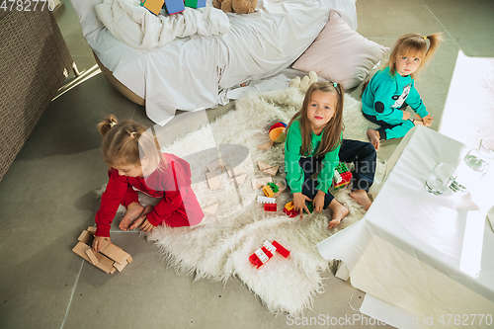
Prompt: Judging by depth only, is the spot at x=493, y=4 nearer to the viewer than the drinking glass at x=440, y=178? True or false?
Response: false

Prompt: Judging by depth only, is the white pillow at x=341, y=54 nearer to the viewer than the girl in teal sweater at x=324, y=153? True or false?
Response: false

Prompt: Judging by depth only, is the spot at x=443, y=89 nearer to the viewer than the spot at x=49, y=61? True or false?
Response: false

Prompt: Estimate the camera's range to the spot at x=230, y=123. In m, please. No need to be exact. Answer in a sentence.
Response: From the viewpoint of this photo, the spot at x=230, y=123 is 2.0 metres away.

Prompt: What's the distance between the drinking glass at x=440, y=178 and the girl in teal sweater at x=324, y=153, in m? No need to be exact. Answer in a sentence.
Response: The vector from the drinking glass at x=440, y=178 to the girl in teal sweater at x=324, y=153 has a length of 0.5 metres.

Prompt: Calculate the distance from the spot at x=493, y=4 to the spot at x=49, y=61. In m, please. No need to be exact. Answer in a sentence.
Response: The estimated distance from the spot at x=49, y=61 to the spot at x=493, y=4 is 3.6 metres.

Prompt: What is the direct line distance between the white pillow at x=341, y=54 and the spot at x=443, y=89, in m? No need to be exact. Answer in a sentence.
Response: The Euclidean distance from the white pillow at x=341, y=54 to the spot at x=443, y=89 measures 0.7 metres.

